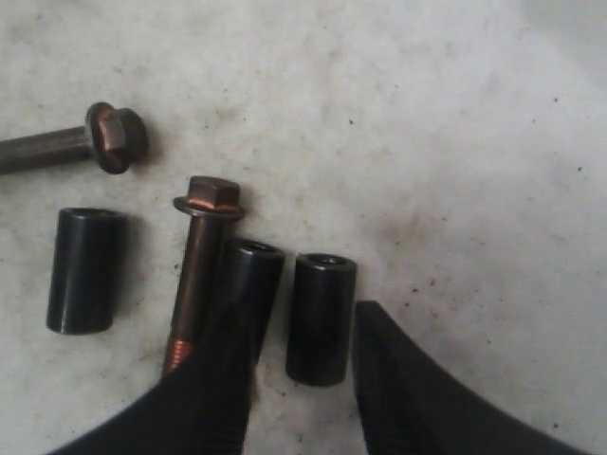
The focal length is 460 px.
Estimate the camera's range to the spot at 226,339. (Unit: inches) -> 3.7
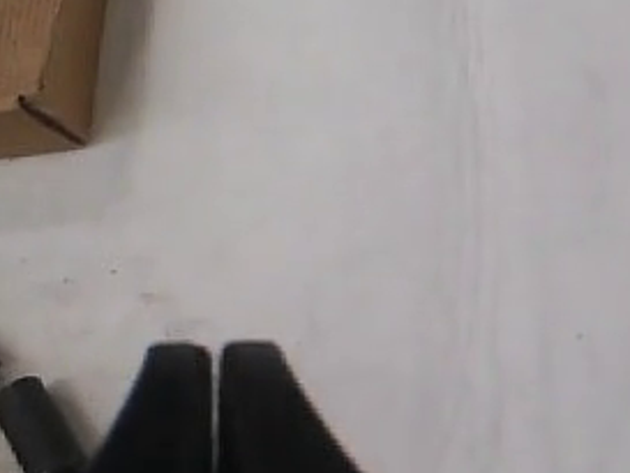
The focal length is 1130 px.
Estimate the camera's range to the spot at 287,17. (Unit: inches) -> 15.1
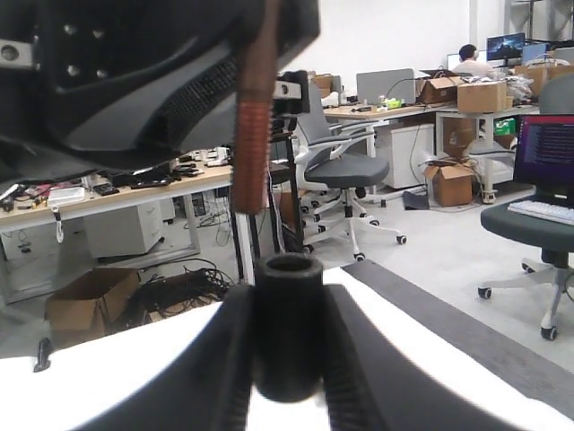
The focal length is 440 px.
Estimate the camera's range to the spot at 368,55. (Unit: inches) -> 173.4
